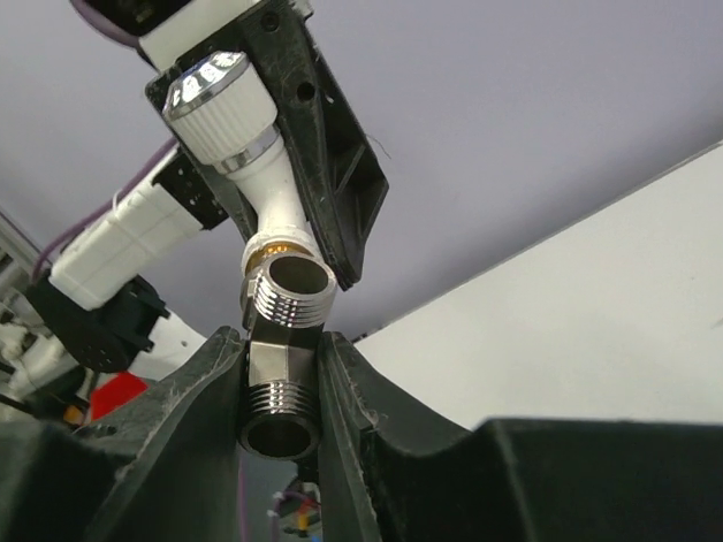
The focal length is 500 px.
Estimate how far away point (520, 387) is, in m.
0.620
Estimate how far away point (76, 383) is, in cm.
160.2
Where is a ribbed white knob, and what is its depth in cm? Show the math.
Location: (220, 108)
Opposite edges: (192, 68), (253, 157)
Apparent size = sqrt((253 - 192)**2 + (157 - 68)**2) = 108 px
True size ~ 3.9 cm
Distance = focal length * true size / apparent size = 500 * 3.9 / 108 = 18.1 cm
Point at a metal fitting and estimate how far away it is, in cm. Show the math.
Location: (291, 284)
Opposite edges: (270, 458), (293, 252)
Apparent size = sqrt((293 - 270)**2 + (458 - 252)**2) = 207 px
True size ~ 5.2 cm
Distance = focal length * true size / apparent size = 500 * 5.2 / 207 = 12.6 cm
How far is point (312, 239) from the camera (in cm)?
17.6
